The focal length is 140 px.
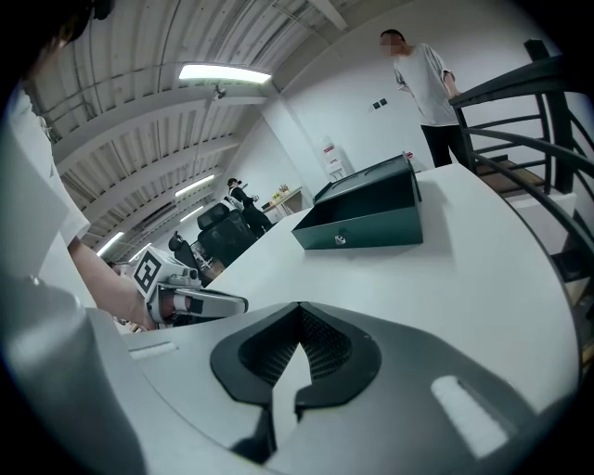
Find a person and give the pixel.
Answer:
[427, 75]

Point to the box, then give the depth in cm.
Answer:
(367,222), 19.2 cm

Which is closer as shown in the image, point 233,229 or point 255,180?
point 233,229

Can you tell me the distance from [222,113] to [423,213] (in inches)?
144.65

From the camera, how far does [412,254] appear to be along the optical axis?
156 millimetres

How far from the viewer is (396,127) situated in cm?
156.1

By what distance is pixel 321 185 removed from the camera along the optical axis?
8.675 feet

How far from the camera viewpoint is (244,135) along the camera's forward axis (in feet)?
9.79

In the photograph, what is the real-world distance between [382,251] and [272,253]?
320mm

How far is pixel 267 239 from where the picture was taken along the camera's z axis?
1.947ft

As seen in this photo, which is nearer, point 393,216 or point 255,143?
point 393,216

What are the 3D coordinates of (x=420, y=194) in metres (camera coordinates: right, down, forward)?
(0.261, -0.086, 0.237)

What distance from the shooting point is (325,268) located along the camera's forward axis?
24.0 centimetres

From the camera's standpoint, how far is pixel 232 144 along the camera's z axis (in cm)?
309.4

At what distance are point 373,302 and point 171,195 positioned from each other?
524.0cm

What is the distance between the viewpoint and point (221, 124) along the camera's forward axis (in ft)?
8.17

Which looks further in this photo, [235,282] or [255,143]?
[255,143]

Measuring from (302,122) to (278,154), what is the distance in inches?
34.04

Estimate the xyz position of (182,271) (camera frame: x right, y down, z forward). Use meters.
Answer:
(-0.199, 0.063, 0.196)
